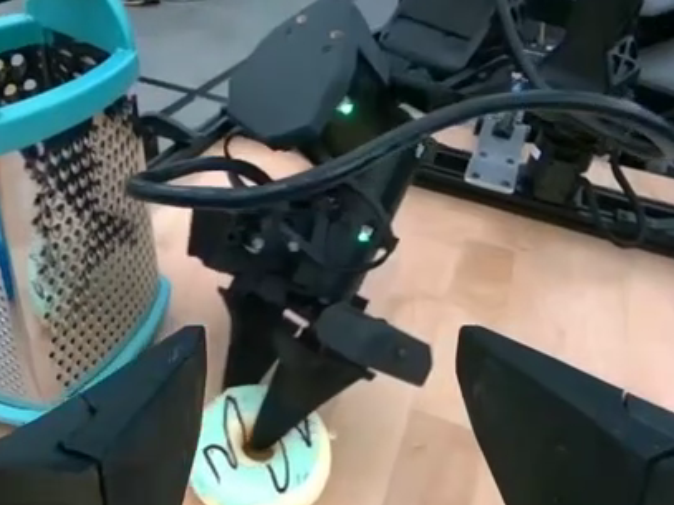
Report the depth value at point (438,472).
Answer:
0.334 m
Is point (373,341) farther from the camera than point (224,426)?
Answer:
no
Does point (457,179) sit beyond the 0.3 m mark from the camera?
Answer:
yes
